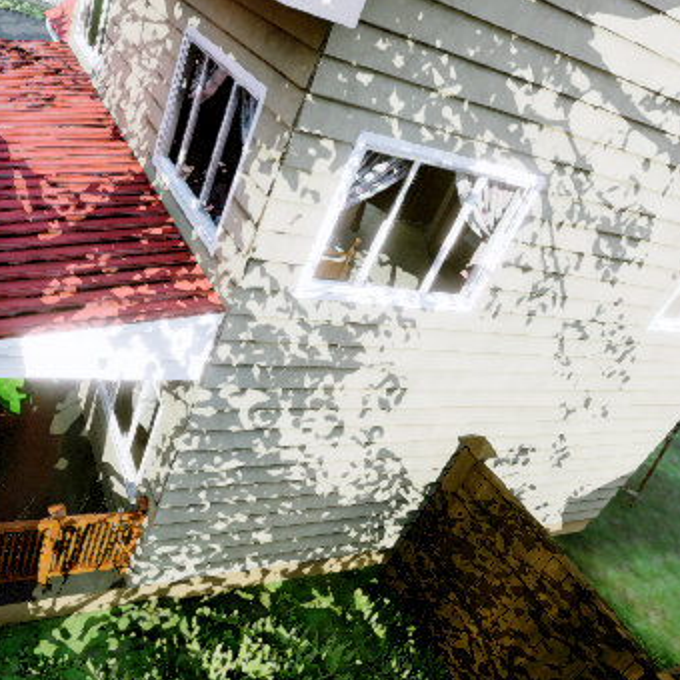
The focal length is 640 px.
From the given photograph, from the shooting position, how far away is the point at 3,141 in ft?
21.7

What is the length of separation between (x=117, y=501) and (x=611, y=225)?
19.3 feet

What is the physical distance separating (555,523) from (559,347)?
4.35m

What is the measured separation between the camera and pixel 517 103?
505cm

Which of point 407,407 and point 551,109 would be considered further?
point 407,407

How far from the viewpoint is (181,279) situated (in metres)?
5.13

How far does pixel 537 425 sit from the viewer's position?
841 cm

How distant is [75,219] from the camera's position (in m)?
5.58

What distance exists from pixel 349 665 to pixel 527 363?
13.0 ft

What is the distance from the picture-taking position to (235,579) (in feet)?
24.4

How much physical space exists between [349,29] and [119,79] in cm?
479

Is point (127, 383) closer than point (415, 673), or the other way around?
point (415, 673)

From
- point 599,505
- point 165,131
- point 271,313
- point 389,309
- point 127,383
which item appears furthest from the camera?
point 599,505

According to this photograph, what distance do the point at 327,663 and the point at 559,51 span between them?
647 cm

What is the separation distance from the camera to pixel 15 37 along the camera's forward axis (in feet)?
82.8

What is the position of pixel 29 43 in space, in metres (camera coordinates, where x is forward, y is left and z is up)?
(9.82, 5.09, 4.84)

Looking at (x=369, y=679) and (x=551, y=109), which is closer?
(x=551, y=109)

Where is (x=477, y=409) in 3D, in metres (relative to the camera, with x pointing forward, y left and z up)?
(7.53, -1.51, -0.78)

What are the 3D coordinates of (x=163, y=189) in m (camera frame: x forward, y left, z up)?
(6.22, 1.79, 1.51)

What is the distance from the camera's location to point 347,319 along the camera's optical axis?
5611 millimetres

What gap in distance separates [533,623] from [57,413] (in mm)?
6147

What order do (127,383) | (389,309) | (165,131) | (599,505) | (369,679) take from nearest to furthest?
1. (389,309)
2. (165,131)
3. (369,679)
4. (127,383)
5. (599,505)

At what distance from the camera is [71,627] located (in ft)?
20.4
